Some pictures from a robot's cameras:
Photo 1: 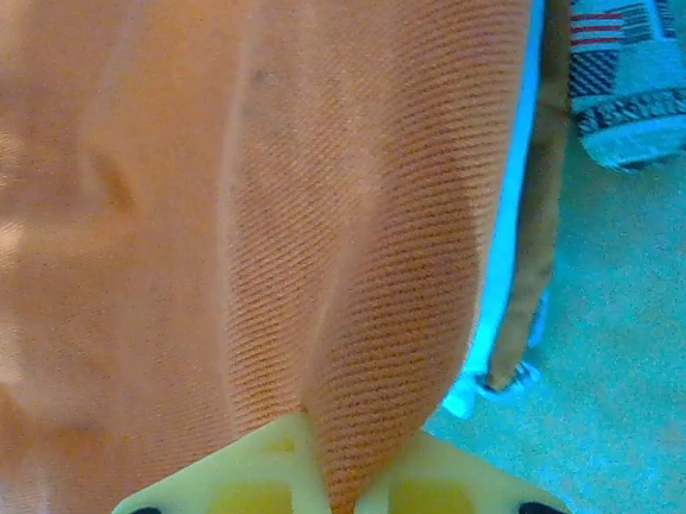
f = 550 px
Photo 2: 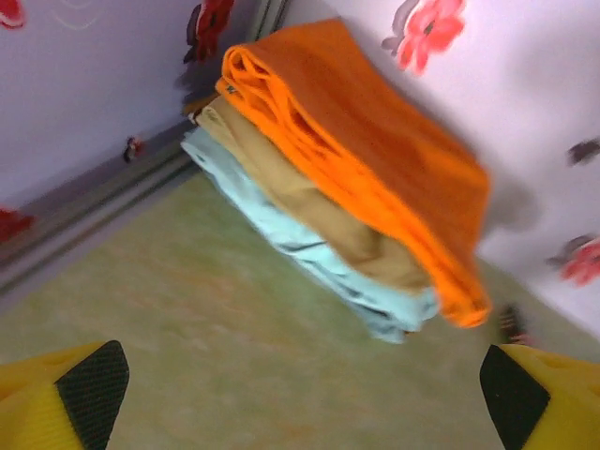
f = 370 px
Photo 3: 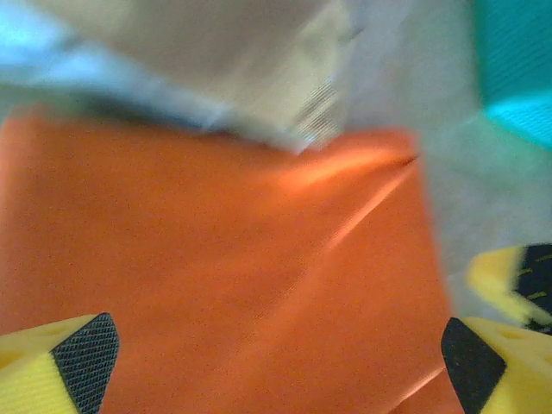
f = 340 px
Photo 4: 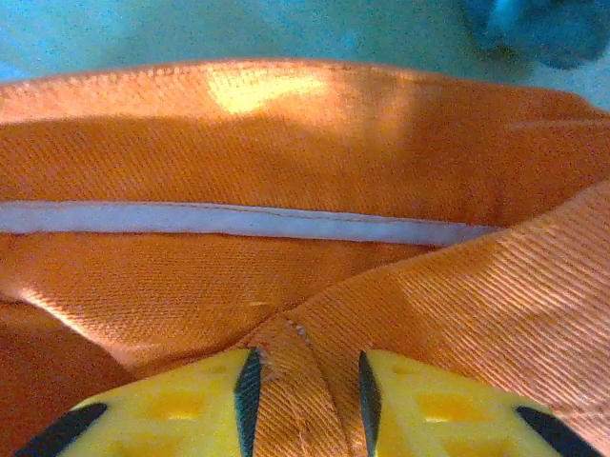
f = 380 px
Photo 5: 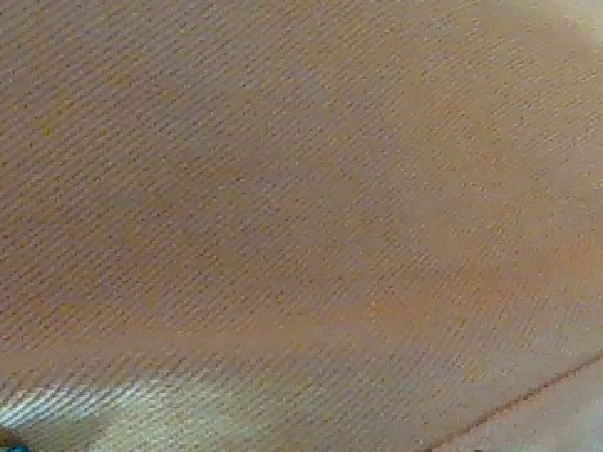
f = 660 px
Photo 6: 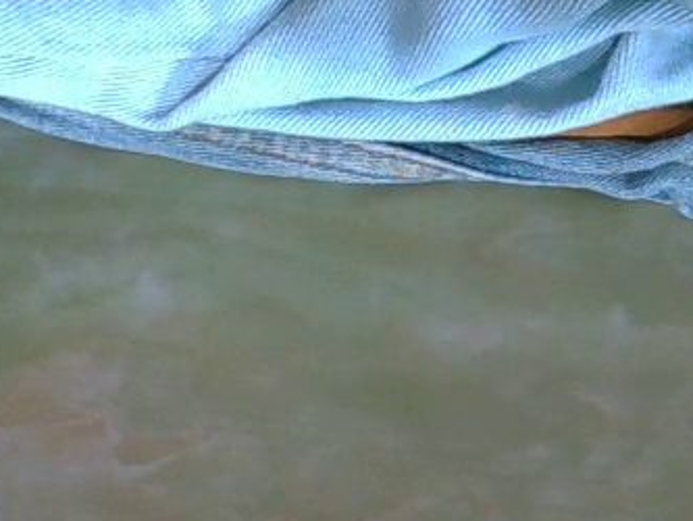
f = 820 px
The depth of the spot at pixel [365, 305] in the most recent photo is 20.4 centimeters.
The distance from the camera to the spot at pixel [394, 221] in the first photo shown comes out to 8.1 centimeters.
